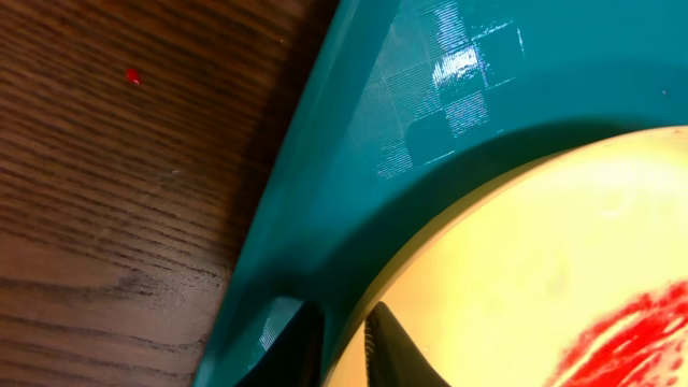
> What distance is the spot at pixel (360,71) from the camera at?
Approx. 8.7 centimeters
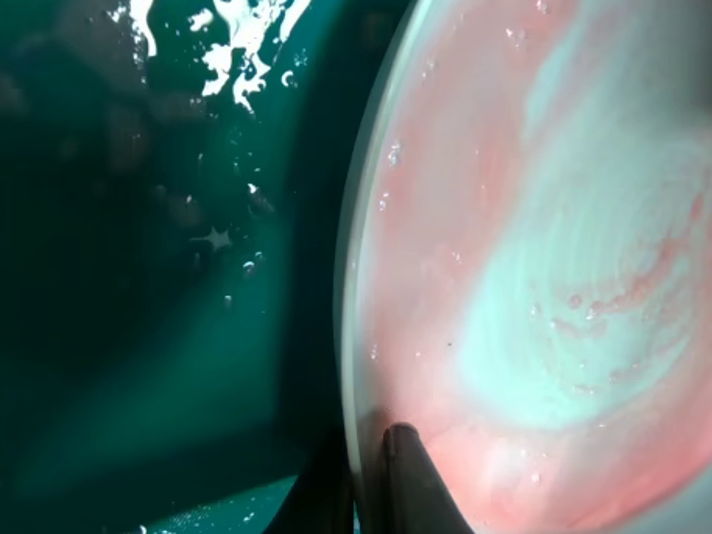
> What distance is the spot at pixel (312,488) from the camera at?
Approx. 6.8 centimeters
